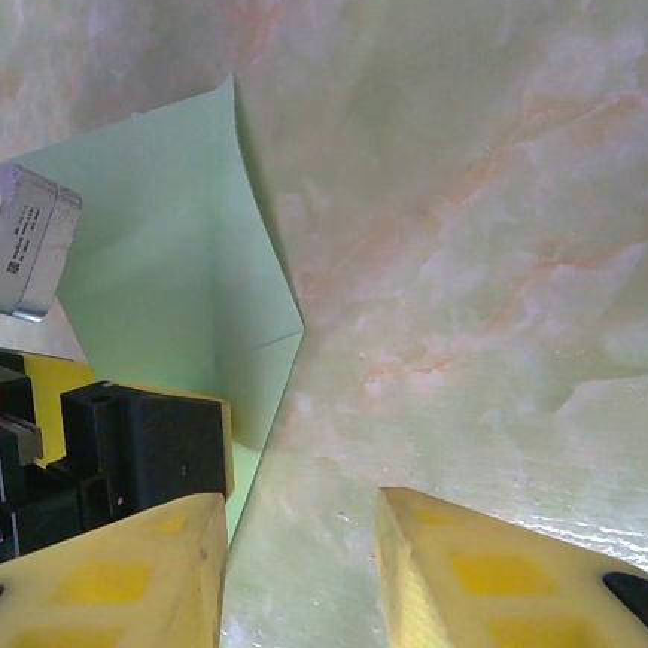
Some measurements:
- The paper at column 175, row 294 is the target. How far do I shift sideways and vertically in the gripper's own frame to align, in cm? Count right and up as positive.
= [-5.2, -3.4]
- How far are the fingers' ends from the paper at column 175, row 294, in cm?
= 17.0
